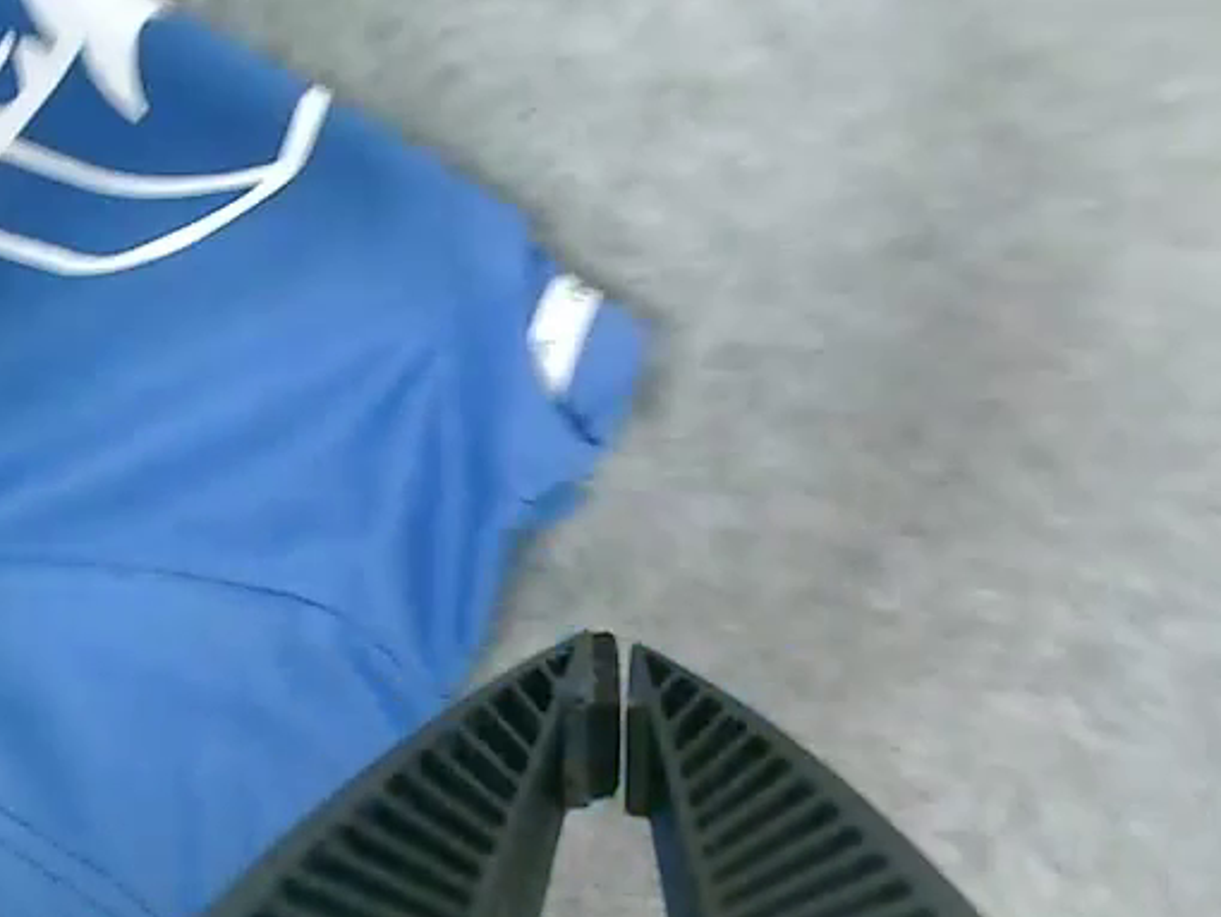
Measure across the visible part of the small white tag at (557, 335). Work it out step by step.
True size ≈ 2.7 cm
Endpoints: (543, 374), (579, 280)
Size in pixels = √((579 − 543)² + (374 − 280)²) = 101 px
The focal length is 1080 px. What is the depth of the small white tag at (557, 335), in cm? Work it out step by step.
Distance from the camera = focal length × true size ÷ size in pixels = 1080 × 2.7 ÷ 101 = 28.9 cm
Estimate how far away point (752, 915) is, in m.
0.089
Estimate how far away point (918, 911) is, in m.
0.087
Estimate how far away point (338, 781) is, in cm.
27.6
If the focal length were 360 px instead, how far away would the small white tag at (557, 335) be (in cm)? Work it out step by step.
Distance from the camera = focal length × true size ÷ size in pixels = 360 × 2.7 ÷ 101 = 9.6 cm
